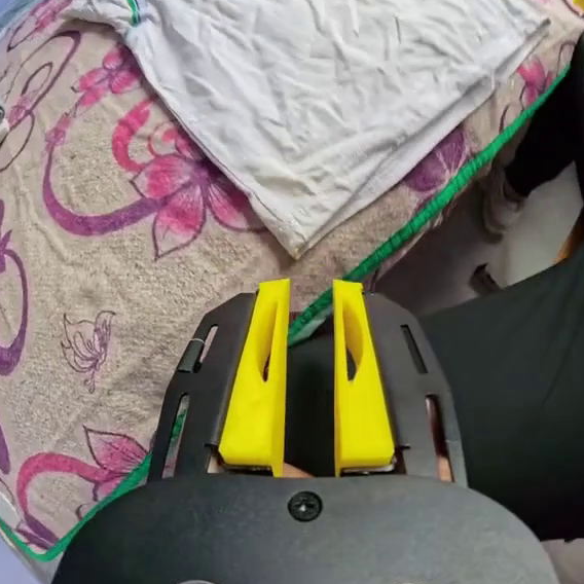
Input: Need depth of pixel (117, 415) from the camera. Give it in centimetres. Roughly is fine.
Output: Depth: 26 cm.
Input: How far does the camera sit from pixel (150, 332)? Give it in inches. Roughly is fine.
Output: Its depth is about 10 in.
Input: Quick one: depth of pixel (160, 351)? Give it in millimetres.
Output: The depth is 259 mm.
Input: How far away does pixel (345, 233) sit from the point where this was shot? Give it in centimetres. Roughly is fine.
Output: 28 cm.
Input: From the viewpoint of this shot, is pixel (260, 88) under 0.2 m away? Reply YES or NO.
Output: NO
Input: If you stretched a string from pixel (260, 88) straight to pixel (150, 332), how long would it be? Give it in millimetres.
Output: My estimate is 278 mm.
